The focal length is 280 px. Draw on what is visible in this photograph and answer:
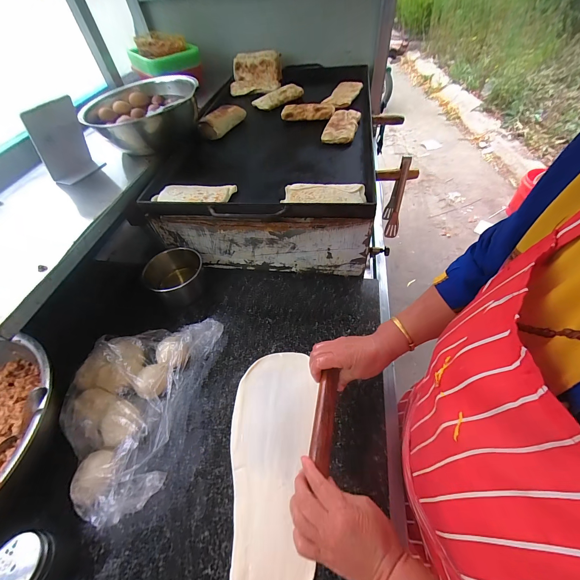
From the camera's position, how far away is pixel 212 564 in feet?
1.221

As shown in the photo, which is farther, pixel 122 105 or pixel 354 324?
pixel 122 105

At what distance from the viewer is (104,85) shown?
910mm

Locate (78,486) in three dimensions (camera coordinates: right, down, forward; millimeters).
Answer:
(-307, 286, 403)

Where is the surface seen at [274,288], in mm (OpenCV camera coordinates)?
(-37, -4, 669)

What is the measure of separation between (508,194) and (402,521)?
230.7cm

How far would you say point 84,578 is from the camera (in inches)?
14.54

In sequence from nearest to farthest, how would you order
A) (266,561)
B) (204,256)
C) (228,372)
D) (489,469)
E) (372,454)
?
(489,469)
(266,561)
(372,454)
(228,372)
(204,256)

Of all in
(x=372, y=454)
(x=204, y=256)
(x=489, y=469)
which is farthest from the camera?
(x=204, y=256)

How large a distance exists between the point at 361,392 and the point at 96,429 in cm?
45.1

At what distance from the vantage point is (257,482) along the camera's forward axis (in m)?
0.421

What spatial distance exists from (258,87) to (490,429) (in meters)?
1.157

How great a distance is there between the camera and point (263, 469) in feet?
1.418

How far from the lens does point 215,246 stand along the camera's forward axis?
2.161ft

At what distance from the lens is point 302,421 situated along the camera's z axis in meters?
0.476

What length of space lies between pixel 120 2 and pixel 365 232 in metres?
1.097

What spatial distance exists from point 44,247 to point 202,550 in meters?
0.705

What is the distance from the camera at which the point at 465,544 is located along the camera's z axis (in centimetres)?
20.8

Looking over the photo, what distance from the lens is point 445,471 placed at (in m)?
0.240

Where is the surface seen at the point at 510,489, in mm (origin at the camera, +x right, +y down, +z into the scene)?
(140, 127, 176)

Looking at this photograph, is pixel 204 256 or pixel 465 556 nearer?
pixel 465 556

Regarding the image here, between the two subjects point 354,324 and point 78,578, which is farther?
point 354,324

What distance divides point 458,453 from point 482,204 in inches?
89.08
